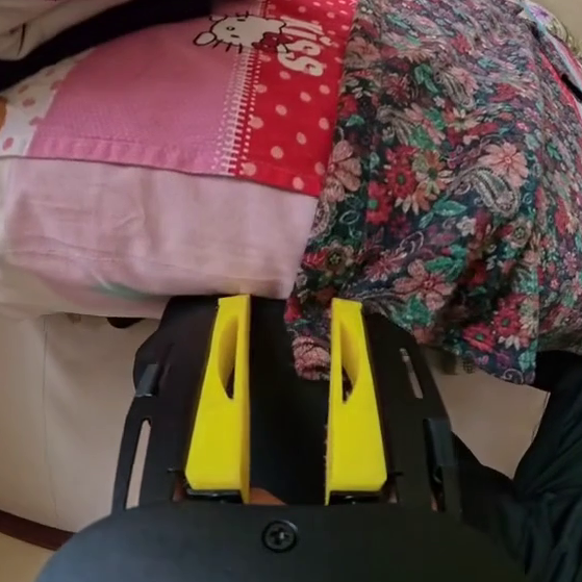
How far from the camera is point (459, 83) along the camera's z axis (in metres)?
0.23

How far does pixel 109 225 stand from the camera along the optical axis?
16.9 centimetres

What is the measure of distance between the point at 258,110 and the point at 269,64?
0.06 meters

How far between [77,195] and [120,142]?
0.143ft

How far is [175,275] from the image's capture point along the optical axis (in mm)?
196

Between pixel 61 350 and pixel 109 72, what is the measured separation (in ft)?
3.05

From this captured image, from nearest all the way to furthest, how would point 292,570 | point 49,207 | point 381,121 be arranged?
point 292,570 → point 49,207 → point 381,121

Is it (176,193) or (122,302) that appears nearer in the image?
(176,193)

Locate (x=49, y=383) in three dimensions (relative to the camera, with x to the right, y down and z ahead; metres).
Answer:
(-0.788, 0.287, 0.737)

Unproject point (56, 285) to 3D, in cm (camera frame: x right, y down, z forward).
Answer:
(-19.2, -0.7, 19.7)

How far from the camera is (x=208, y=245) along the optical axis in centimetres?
18.9

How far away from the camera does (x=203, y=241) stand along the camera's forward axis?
18.7 centimetres

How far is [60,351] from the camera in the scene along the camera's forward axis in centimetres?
77.3

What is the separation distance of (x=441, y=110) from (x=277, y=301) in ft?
0.75

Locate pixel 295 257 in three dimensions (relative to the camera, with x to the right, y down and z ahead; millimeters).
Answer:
(3, -23, 200)

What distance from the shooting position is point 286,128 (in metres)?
0.19

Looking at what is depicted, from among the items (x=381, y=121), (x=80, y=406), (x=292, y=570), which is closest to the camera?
(x=292, y=570)

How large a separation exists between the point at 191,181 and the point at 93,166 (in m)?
0.07

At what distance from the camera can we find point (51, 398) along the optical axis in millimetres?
730

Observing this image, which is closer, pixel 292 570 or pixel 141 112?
pixel 292 570

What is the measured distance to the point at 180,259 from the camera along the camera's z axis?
190 mm

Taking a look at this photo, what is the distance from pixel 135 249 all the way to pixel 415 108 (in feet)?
0.82

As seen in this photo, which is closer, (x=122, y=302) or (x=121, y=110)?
(x=121, y=110)
